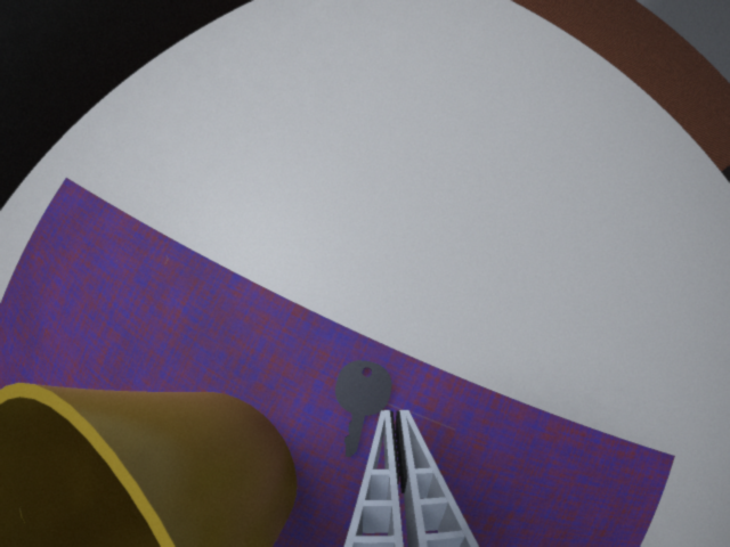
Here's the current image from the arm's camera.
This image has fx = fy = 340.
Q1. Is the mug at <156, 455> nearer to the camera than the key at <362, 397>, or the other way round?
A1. the mug

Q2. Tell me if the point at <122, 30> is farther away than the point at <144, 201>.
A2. yes

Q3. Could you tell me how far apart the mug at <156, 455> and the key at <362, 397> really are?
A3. roughly 9.1 centimetres

